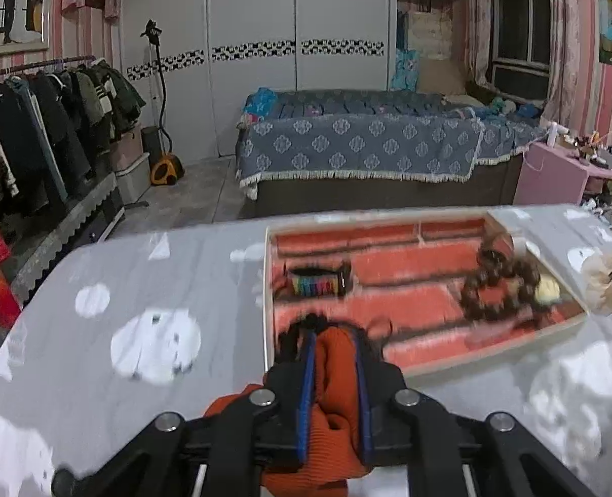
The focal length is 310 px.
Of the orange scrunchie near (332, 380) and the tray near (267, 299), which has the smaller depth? Looks like the orange scrunchie.
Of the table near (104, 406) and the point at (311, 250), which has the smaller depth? Looks like the table near (104, 406).
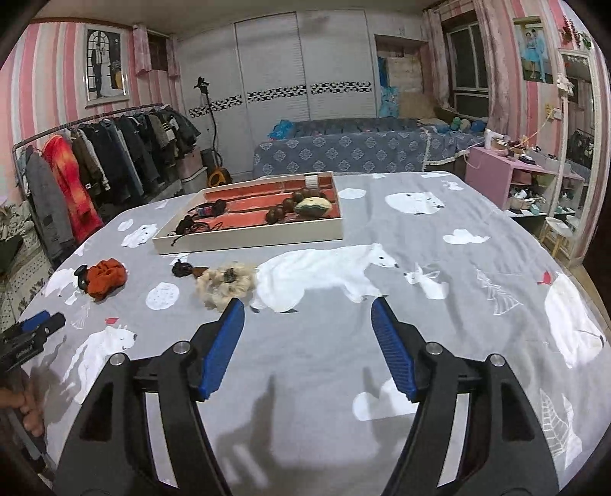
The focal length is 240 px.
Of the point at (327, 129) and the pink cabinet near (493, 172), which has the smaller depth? Looks like the pink cabinet near (493, 172).
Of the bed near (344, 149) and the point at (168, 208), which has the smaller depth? Looks like the point at (168, 208).
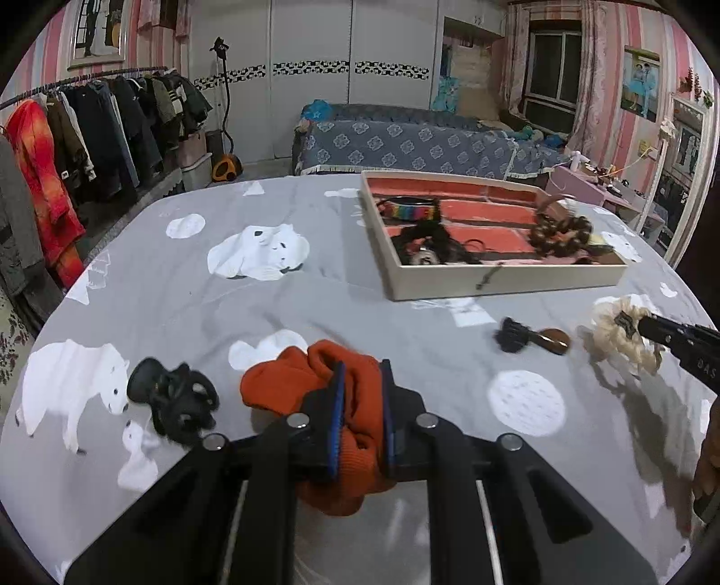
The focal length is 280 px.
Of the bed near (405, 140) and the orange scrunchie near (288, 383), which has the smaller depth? Looks like the orange scrunchie.
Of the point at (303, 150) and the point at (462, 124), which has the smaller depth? Looks like the point at (303, 150).
